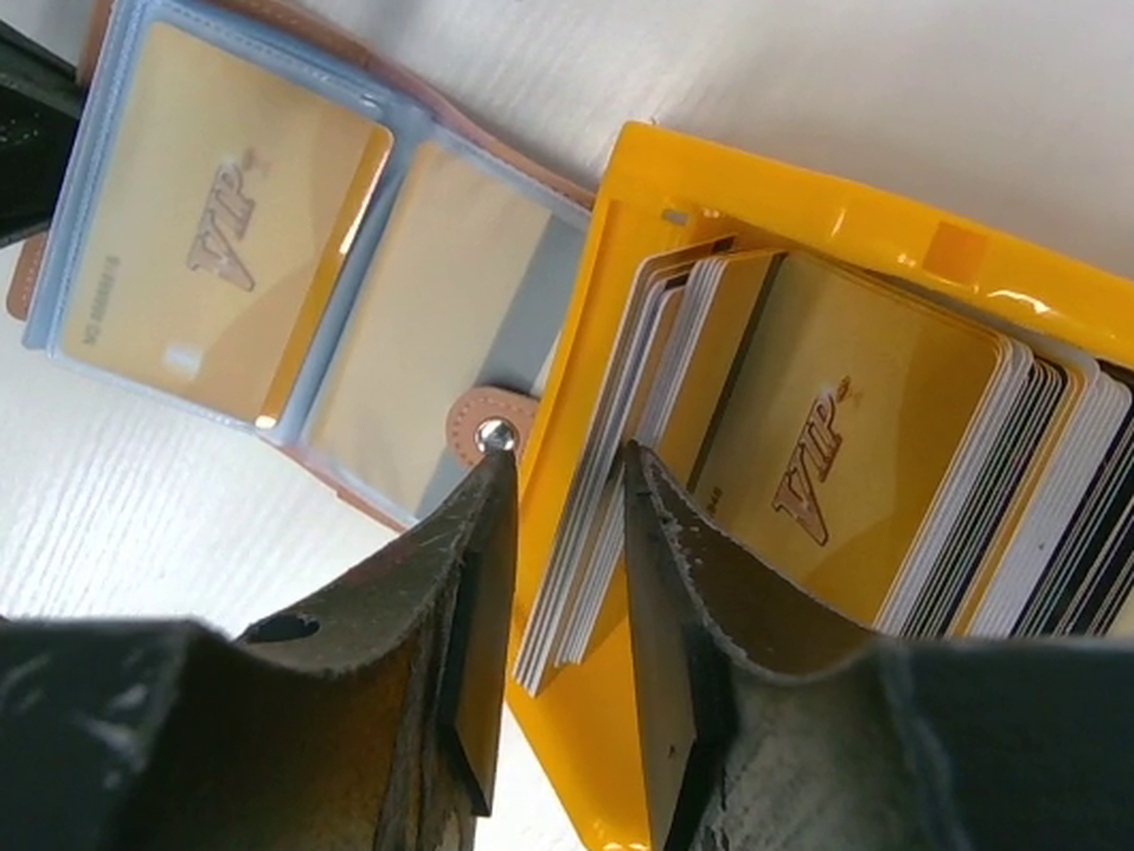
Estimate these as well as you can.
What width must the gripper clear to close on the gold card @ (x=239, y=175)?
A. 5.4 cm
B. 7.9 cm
A.

